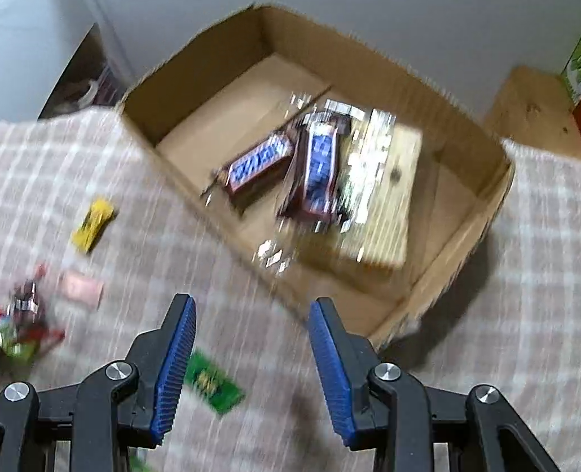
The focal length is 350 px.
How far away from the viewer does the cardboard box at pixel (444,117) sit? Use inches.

8.8

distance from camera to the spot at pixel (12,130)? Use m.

0.330

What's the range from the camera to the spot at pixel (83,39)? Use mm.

589

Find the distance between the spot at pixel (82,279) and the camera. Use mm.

255

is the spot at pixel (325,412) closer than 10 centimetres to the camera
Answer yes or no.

no

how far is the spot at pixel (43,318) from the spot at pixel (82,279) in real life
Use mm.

50

